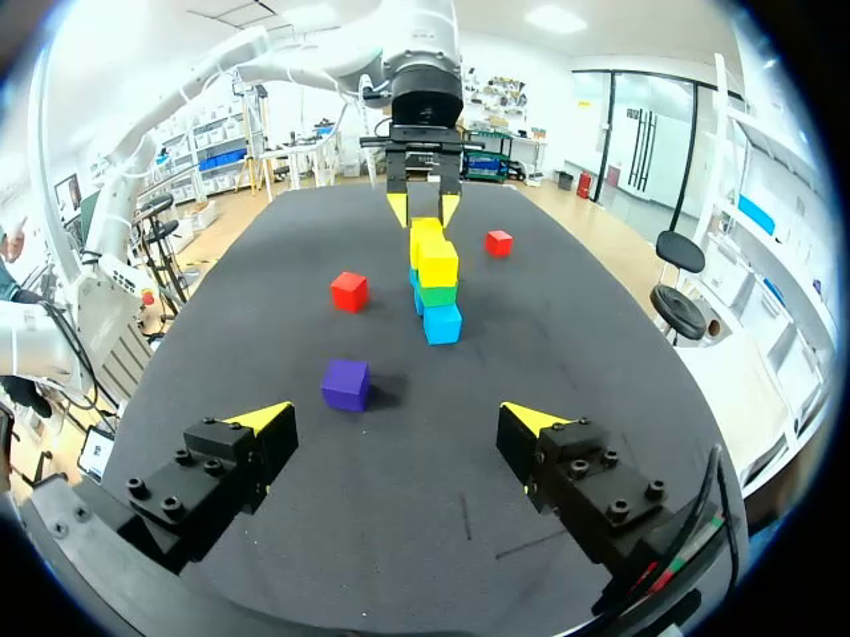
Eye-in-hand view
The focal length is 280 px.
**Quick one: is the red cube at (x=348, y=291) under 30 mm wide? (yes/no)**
no

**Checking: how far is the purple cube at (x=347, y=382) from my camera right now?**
about 200 mm

